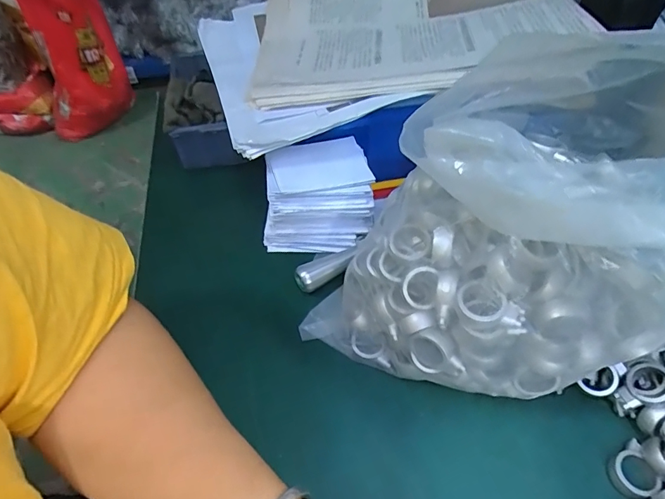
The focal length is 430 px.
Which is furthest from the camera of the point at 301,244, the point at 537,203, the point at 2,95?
the point at 2,95

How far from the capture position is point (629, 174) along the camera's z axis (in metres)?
0.16

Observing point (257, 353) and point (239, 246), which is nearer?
point (257, 353)

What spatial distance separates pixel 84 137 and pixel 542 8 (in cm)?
231.0

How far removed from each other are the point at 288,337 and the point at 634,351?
22.5cm

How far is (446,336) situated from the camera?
0.824ft

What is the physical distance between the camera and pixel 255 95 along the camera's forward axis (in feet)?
1.16

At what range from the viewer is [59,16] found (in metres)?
2.31

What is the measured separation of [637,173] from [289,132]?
235 mm

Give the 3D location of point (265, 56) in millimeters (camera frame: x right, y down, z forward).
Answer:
(-61, -176, 393)

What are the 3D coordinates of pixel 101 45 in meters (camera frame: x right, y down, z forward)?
(-1.157, -1.018, 2.160)

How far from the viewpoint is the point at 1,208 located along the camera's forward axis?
18.5 cm

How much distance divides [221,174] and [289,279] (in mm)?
150

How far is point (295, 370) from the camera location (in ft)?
1.07

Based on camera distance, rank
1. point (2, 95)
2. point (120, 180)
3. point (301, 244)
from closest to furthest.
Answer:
point (301, 244), point (120, 180), point (2, 95)

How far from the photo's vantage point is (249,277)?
0.38 meters

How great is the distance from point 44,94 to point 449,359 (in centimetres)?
276.2

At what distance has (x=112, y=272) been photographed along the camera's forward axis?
241 millimetres

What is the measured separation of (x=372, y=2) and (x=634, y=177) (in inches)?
13.07

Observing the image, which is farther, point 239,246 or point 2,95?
point 2,95

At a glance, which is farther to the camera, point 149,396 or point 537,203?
point 149,396

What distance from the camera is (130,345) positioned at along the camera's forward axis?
0.25 meters

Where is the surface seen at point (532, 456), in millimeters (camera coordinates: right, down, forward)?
(128, 132, 275)
